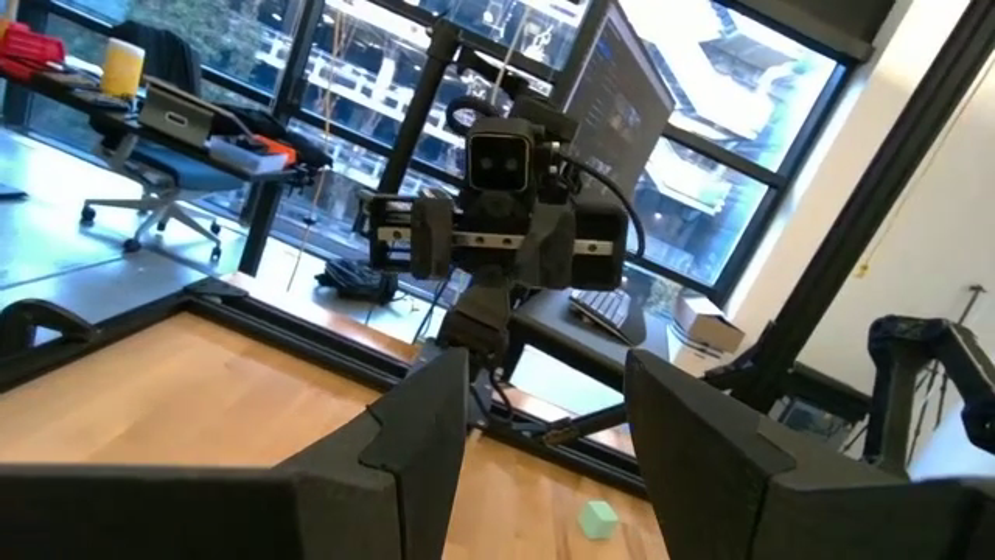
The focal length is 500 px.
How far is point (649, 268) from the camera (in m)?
3.67
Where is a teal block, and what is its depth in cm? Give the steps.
Location: (599, 520)
Opposite edges: (579, 520), (617, 520)
Size in pixels = 617 - 579 = 38 px
Actual size ~ 4.6 cm
Distance = focal length * actual size / size in pixels = 500 * 4.6 / 38 = 60.5 cm
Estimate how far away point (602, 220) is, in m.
0.37
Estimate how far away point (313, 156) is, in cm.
240.7
